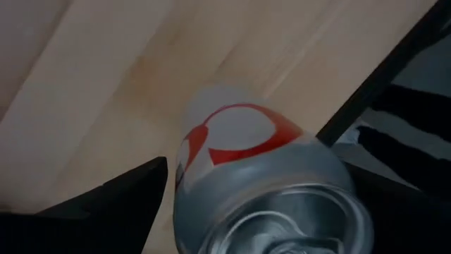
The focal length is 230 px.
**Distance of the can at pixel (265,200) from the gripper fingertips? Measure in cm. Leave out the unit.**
4.6

